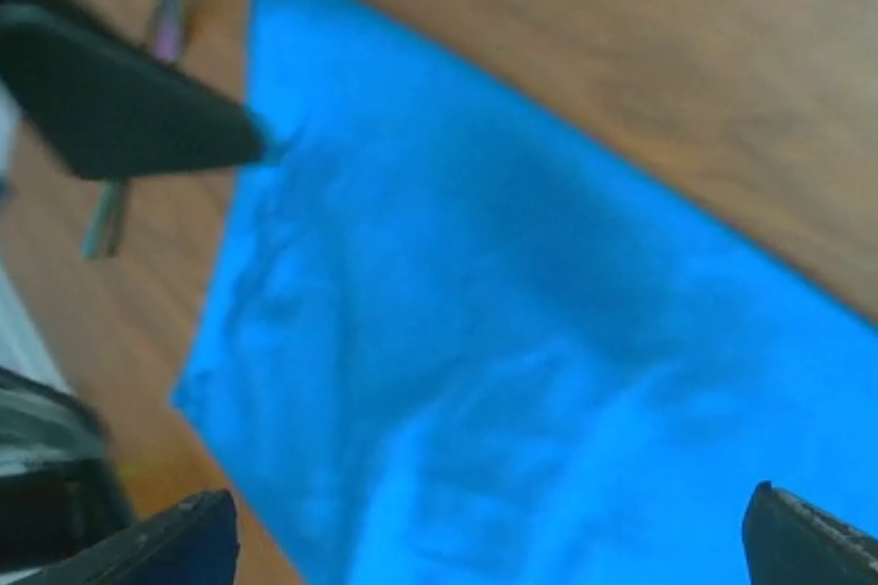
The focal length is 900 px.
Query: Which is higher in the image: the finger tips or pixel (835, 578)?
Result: the finger tips
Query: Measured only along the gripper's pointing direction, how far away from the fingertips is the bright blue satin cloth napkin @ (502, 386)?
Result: 5.0 in
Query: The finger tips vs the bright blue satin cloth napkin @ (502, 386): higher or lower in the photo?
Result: lower
